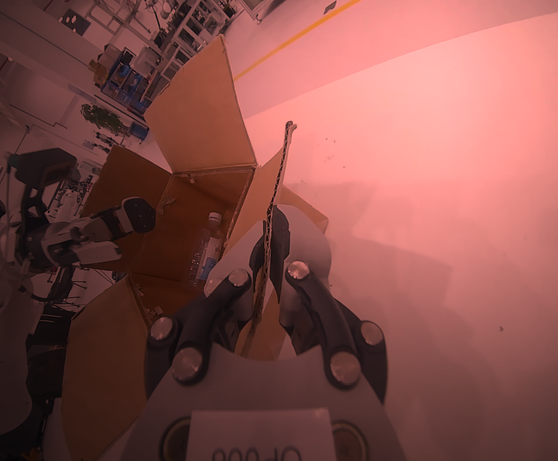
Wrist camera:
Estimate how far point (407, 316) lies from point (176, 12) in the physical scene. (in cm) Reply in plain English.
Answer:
Roughly 579.1 cm.
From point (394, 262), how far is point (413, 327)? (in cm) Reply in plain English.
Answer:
It comes to 7.1 cm.
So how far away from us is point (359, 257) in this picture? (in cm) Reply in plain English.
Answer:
It's roughly 27.3 cm from the lens.
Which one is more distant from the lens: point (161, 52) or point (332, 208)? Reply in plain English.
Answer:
I think point (161, 52).
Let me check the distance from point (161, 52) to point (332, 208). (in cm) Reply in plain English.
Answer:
It's about 567.3 cm.
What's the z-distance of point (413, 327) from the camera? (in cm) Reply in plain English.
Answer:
Roughly 21.0 cm from the viewpoint.
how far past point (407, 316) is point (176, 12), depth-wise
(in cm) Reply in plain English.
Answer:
348.1 cm farther.
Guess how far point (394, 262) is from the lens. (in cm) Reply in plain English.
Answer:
Around 24.3 cm.
